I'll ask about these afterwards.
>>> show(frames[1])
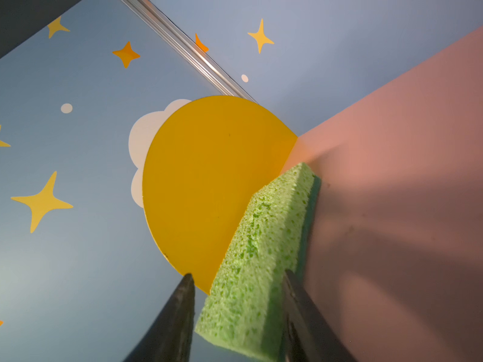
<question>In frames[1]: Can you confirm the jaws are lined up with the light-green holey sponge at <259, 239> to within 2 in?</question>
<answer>yes</answer>
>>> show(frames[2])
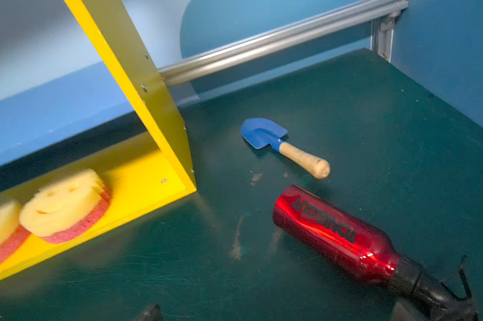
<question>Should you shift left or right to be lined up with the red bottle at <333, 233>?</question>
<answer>Looks like right.</answer>
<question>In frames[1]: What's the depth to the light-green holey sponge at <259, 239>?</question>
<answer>That's 5.2 in.</answer>
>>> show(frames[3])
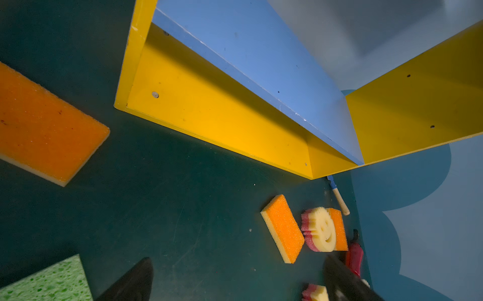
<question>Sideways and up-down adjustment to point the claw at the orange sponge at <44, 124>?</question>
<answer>Go 7.1 in left and 2.0 in up.</answer>
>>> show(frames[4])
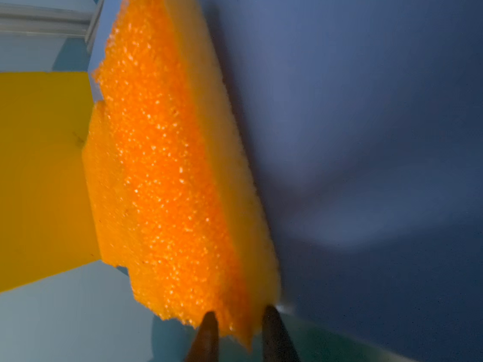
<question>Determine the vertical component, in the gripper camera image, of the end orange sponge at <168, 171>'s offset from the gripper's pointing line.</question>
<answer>Moving 1.4 in up aligns it.</answer>
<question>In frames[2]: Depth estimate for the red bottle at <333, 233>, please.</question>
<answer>Approximately 8.6 in.</answer>
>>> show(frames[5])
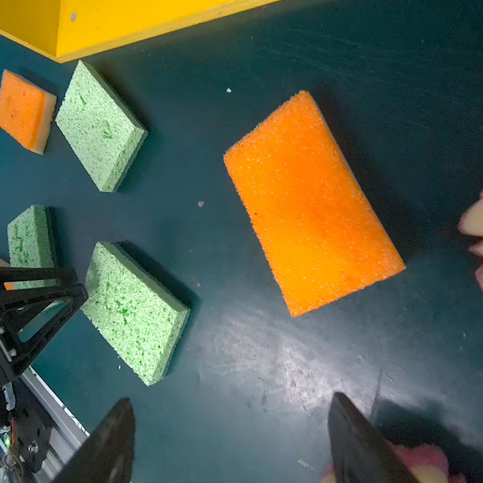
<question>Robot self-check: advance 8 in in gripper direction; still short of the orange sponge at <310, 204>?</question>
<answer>no</answer>
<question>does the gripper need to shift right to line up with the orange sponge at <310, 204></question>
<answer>yes</answer>
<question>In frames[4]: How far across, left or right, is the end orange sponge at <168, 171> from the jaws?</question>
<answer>Just about 0.9 in left.</answer>
